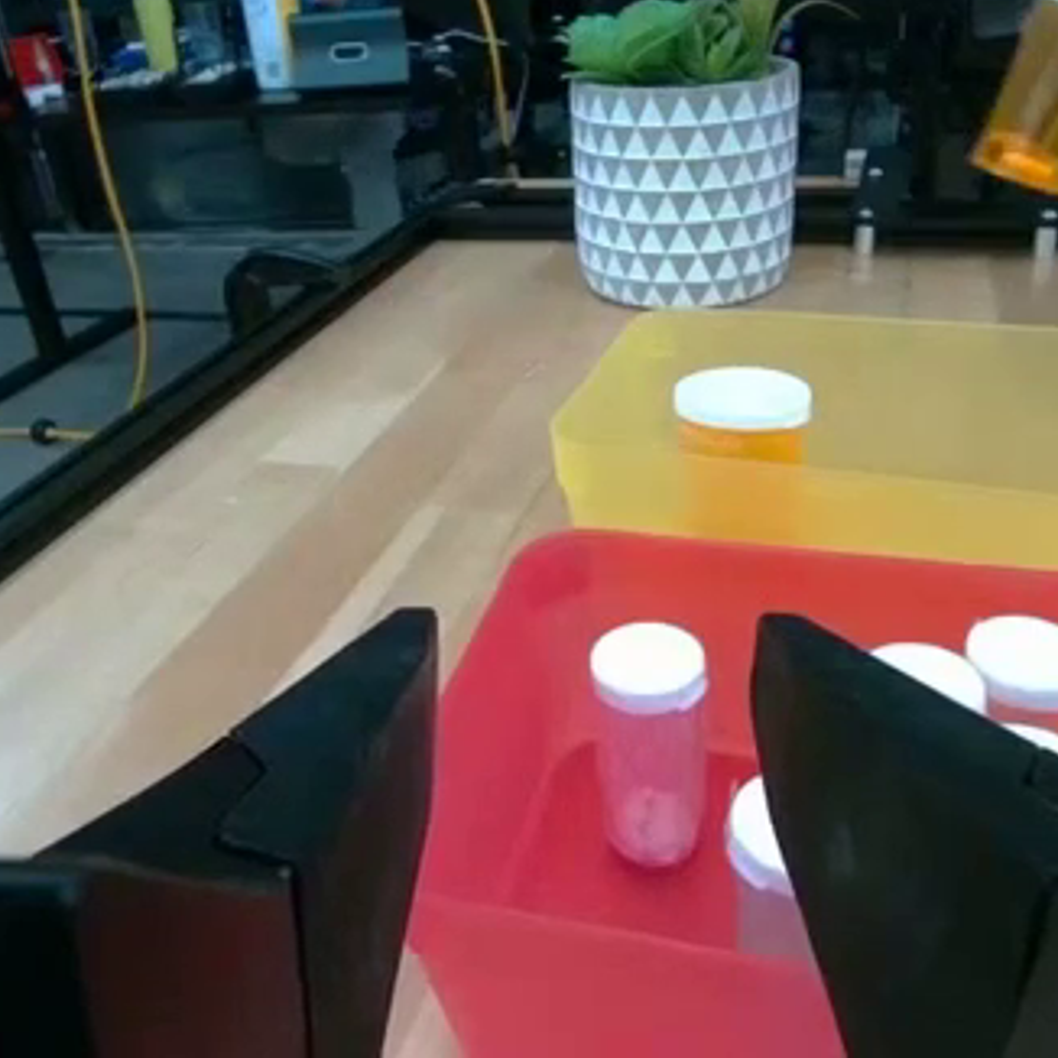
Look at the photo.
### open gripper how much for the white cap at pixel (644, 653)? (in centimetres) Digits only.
2.5

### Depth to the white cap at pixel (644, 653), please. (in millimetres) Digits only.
246

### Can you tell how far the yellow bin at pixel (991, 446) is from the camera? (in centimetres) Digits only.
40.1

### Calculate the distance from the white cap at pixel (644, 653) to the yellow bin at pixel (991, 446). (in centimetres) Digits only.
22.4

